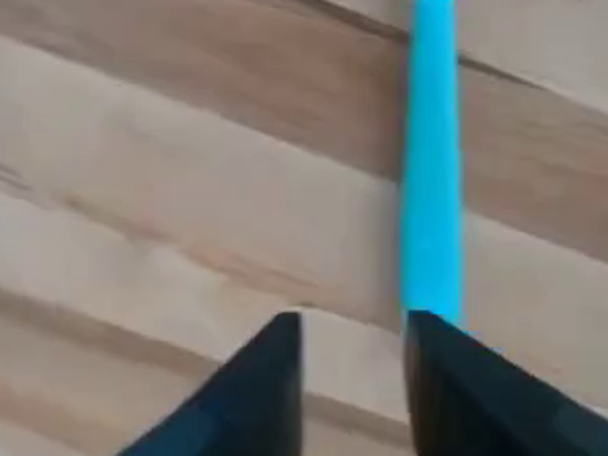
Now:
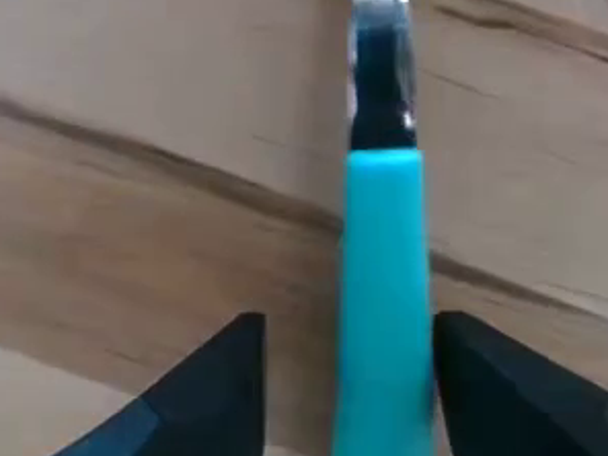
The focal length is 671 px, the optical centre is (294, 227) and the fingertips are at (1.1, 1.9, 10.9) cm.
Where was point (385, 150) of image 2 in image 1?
out of view
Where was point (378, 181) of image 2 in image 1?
[427, 7]
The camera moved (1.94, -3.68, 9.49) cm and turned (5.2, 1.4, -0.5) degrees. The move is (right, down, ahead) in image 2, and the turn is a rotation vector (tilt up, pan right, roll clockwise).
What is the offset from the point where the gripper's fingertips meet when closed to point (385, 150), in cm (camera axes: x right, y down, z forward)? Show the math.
Match in image 1: out of view, so can't triangulate
Estimated depth: about 9.7 cm
Right of the camera = (x - centre x) * depth / focal length = (385 - 294) * 9.7 / 671 = 1.3 cm
Down from the camera = (y - centre y) * depth / focal length = (150 - 227) * 9.7 / 671 = -1.1 cm
Offset = (right, down, depth) - fingertips = (1.3, -1.1, 9.7) - (1.1, 1.9, 10.9) = (0.2, -3.0, -1.2) cm
Between the fingers? no
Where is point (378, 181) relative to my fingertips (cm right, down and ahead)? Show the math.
Match in image 1: (427, 7)
Lens distortion: small
Corrected for the turn = (427, 7) rotated by (-5.2, -1.4, 0.5) degrees = (409, 75)
Disparity in y = 75 - 181 = -106 px
Pixels from centre = 75 - 227 = -152 px
Depth = (focal length * move down - pixels from centre * move ahead) / disparity = (671 * (-3.68) - (-152) * 9.49) / (-106) = (-2469.28 - (-1442.48)) / (-106) = -1026.8 / (-106) = 9.7 cm
Right of the camera = (x - centre x) * depth / focal length = (378 - 294) * 9.7 / 671 = 1.2 cm
Down from the camera = (y - centre y) * depth / focal length = (181 - 227) * 9.7 / 671 = -0.7 cm
Offset = (right, down, depth) - fingertips = (1.2, -0.7, 9.7) - (1.1, 1.9, 10.9) = (0.1, -2.6, -1.2) cm
Between the fingers? no
